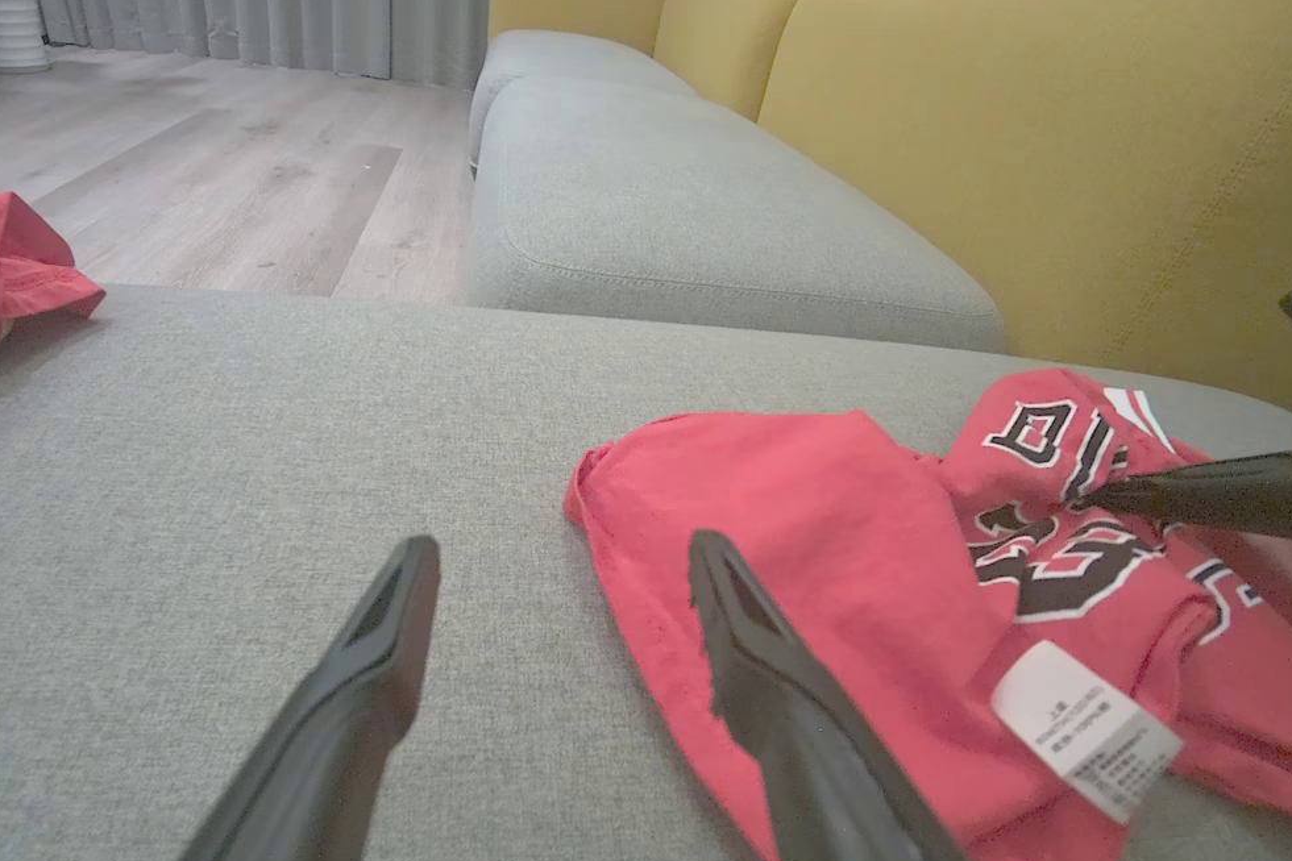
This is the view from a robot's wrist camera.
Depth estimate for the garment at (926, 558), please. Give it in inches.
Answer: Approximately 8in.
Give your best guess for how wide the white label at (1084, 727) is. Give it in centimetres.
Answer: Just about 3cm.
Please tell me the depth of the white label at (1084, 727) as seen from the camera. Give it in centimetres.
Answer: Estimated at 16cm.
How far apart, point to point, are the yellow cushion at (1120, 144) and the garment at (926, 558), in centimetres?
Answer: The distance is about 69cm.
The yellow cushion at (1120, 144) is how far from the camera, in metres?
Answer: 0.61m.
